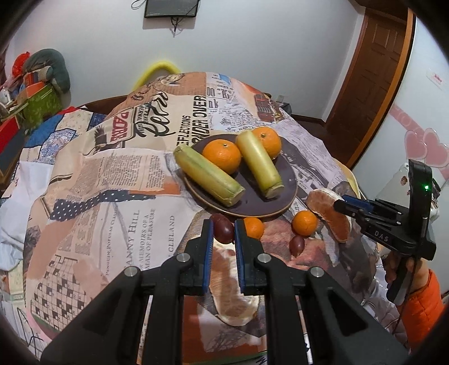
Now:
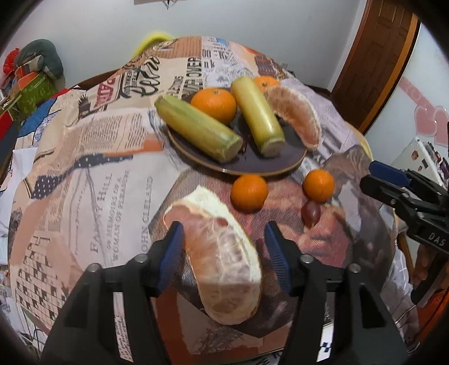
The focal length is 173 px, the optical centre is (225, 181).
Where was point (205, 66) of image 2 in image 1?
[210, 106]
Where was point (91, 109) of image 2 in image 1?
[108, 143]
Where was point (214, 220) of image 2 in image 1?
[225, 251]
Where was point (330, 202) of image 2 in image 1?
[313, 236]
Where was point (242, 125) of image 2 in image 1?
[246, 171]
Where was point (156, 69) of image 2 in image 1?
[165, 105]
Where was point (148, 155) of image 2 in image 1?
[168, 197]
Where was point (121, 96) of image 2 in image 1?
[136, 134]
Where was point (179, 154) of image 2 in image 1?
[194, 197]
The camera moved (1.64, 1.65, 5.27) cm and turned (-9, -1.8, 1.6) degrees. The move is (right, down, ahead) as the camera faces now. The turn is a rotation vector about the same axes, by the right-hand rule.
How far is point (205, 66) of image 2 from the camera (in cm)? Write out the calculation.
Match in image 1: (210, 106)
Lens distortion: too large to triangulate
Estimated depth ≈ 42.2 cm
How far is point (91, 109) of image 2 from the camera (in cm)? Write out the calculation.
Match in image 1: (108, 143)
Lens distortion: too large to triangulate
Estimated depth ≈ 22.8 cm
